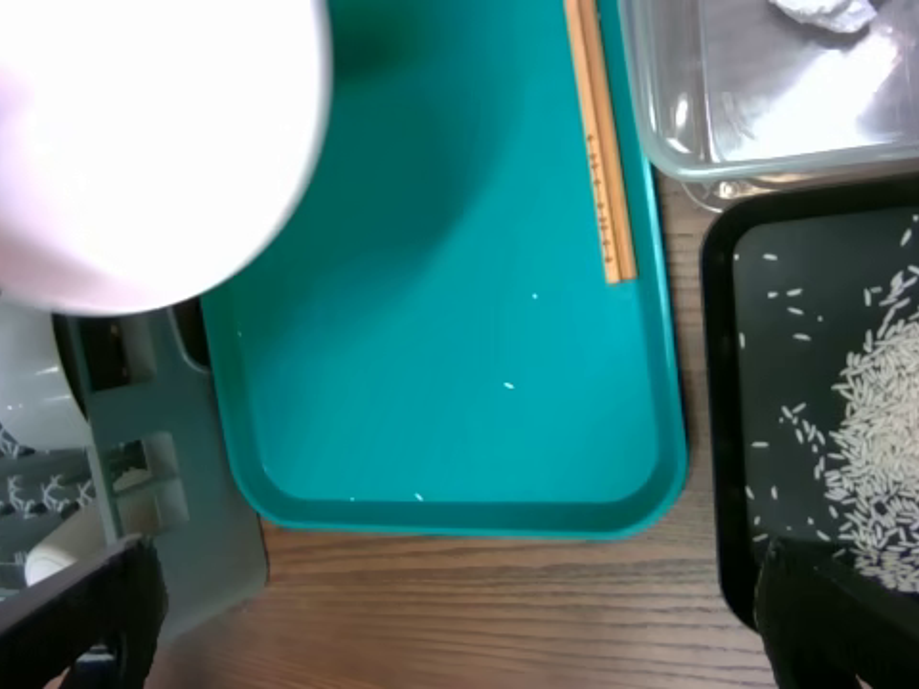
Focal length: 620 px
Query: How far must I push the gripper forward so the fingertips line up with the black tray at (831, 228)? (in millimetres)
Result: 189 millimetres ahead.
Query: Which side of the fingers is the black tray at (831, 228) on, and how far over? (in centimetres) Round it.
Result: 16 centimetres right or so.
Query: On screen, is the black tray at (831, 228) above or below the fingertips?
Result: In the picture, the black tray at (831, 228) is above the fingertips.
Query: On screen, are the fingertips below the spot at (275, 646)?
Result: No.
